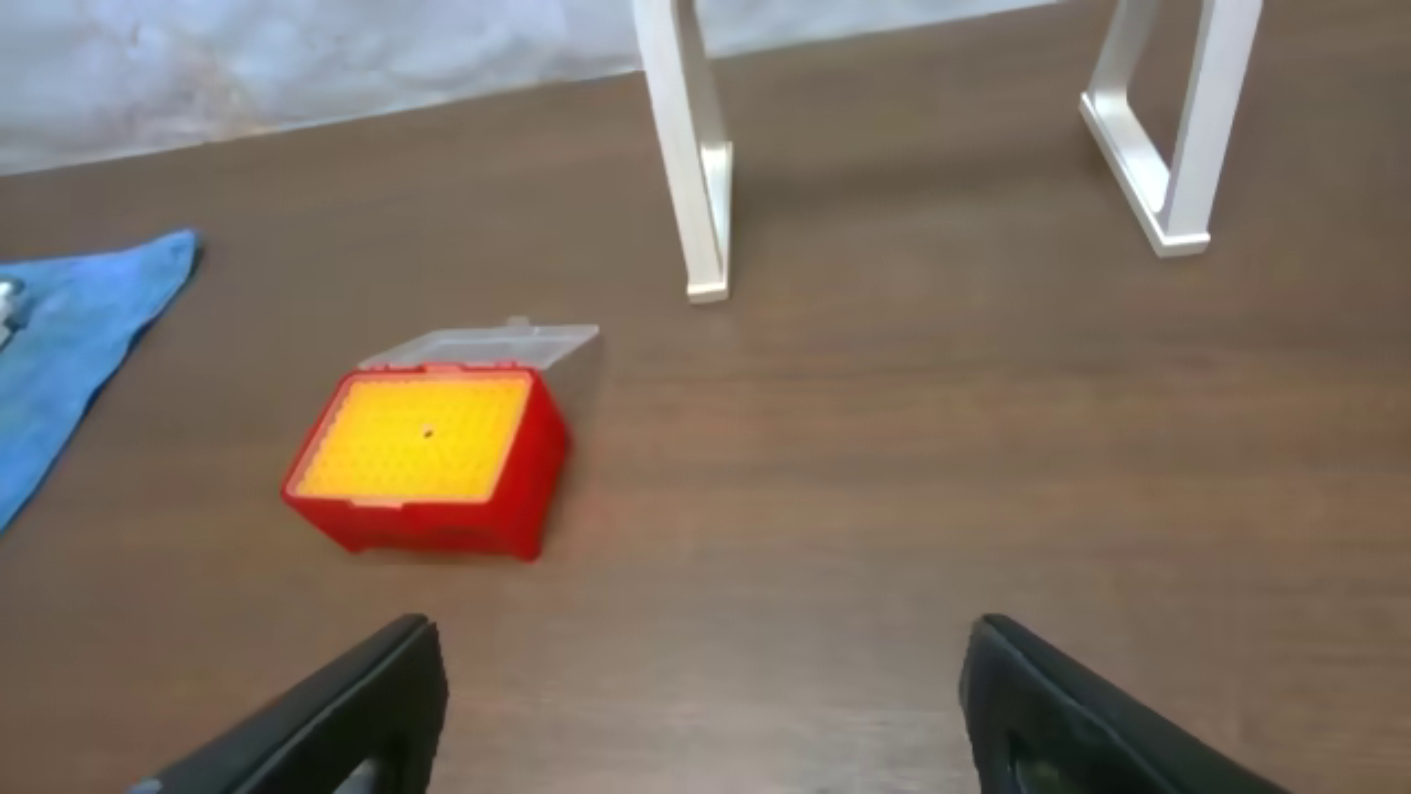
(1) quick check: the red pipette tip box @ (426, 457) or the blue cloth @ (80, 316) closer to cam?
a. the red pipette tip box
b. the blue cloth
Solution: a.
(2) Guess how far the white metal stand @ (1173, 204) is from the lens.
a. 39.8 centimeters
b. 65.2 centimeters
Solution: a.
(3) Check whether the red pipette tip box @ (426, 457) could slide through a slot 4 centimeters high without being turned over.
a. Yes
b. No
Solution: b.
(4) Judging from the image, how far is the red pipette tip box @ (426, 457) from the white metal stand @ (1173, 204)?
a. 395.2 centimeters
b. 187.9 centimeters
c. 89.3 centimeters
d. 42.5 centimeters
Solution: d.
